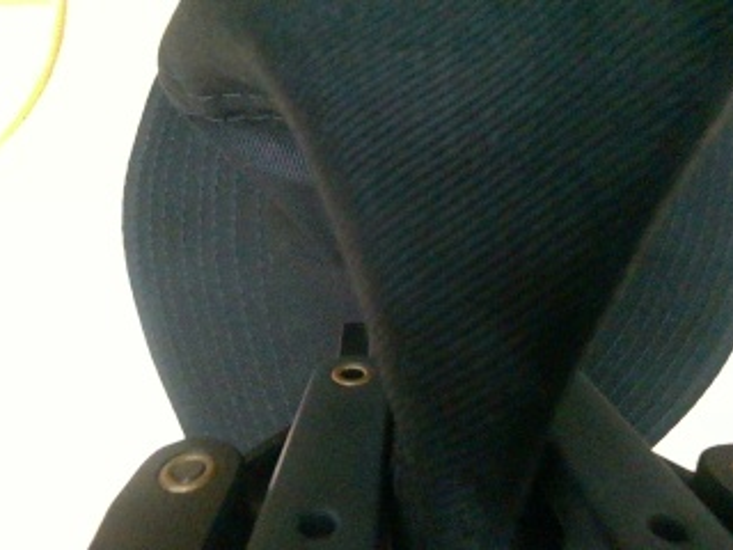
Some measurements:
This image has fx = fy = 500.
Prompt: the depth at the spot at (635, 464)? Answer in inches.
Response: ~2.4 in.

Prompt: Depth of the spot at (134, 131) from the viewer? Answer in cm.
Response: ~20.6 cm.

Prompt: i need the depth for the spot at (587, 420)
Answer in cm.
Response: ~6.9 cm.

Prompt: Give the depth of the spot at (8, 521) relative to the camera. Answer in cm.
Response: ~20.1 cm.

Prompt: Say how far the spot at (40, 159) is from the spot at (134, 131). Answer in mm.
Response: ~41 mm.

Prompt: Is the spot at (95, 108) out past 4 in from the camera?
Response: Yep.

